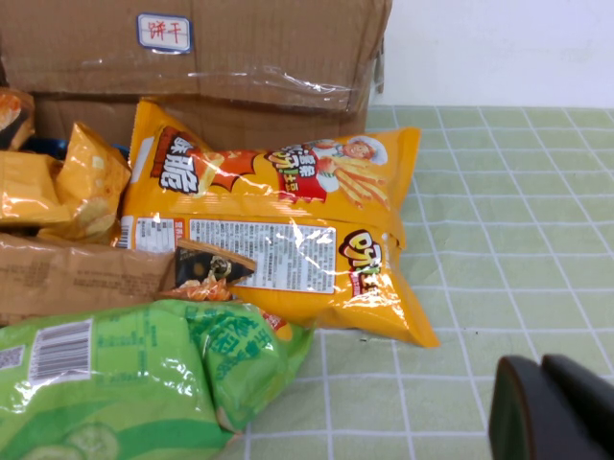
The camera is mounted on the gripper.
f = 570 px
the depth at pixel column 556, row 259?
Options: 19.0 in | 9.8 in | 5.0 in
19.0 in
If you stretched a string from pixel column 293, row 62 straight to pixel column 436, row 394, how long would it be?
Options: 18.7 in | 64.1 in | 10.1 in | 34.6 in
10.1 in
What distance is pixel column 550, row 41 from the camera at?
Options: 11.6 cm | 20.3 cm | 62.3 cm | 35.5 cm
62.3 cm
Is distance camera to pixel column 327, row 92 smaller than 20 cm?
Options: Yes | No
No
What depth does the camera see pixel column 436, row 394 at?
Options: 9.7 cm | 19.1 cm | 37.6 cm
37.6 cm
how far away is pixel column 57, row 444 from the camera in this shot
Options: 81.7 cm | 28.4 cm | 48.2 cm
28.4 cm
